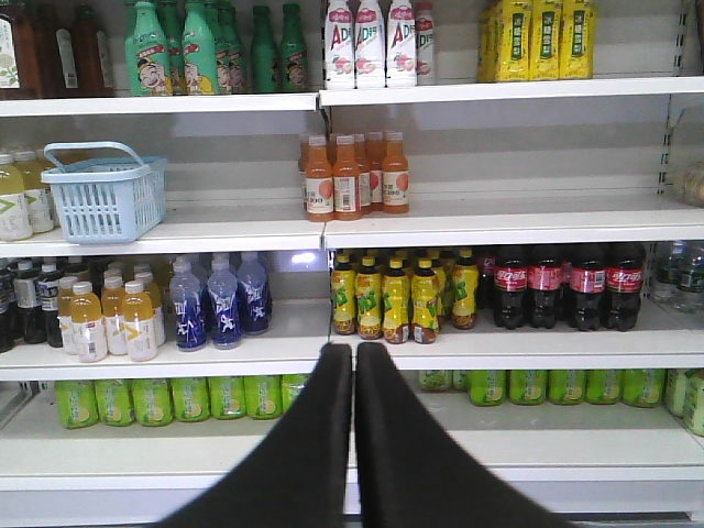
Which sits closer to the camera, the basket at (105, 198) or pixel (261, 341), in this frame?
basket at (105, 198)
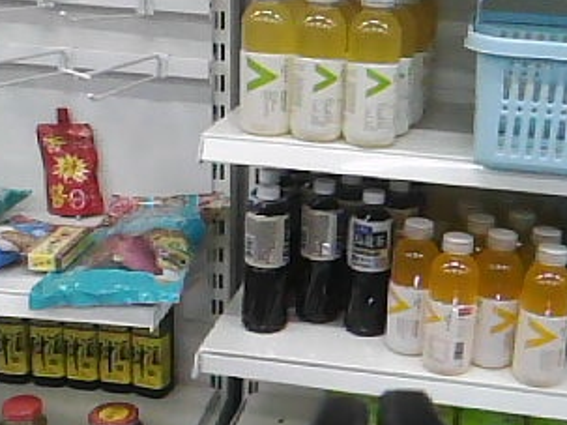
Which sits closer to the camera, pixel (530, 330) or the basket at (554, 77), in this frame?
basket at (554, 77)
